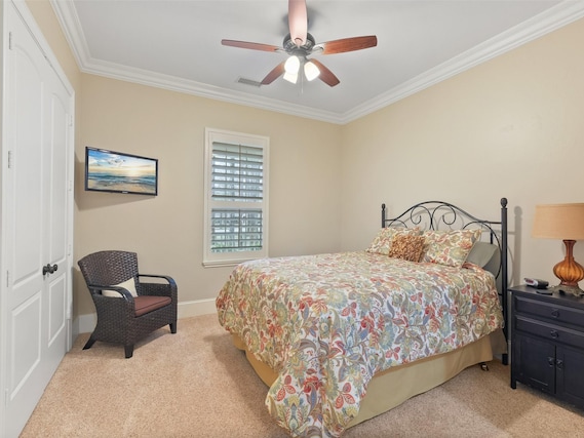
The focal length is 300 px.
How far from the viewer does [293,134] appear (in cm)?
461

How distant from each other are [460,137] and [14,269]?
3.91 m

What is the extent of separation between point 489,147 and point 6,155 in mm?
3760

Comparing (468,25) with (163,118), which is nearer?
(468,25)

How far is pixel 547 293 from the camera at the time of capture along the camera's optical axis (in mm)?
2151

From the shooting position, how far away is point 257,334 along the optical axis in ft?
7.39

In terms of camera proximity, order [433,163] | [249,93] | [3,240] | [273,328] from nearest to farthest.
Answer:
[3,240]
[273,328]
[433,163]
[249,93]

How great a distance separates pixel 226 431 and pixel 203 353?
3.72 feet

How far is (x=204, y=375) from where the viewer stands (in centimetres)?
244

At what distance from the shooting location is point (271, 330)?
2051mm

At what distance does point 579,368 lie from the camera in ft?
6.34

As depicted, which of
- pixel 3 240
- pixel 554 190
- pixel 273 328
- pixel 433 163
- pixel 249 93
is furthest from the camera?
pixel 249 93

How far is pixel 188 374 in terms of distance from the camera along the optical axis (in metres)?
2.46

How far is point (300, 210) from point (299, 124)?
136cm

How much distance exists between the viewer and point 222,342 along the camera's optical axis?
3111 mm

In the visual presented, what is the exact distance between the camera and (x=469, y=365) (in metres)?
2.49

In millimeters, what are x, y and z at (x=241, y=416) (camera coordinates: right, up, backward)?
(-327, -1288, -1932)

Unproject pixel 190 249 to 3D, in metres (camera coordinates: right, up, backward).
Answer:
(-1.33, -0.40, -3.90)

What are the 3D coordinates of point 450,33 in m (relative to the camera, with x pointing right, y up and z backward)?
(1.46, 1.71, -2.71)

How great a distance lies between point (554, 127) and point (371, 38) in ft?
5.74

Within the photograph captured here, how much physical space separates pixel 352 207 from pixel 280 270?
263 centimetres

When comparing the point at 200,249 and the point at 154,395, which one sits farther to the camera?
the point at 200,249

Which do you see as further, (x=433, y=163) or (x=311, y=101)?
(x=311, y=101)
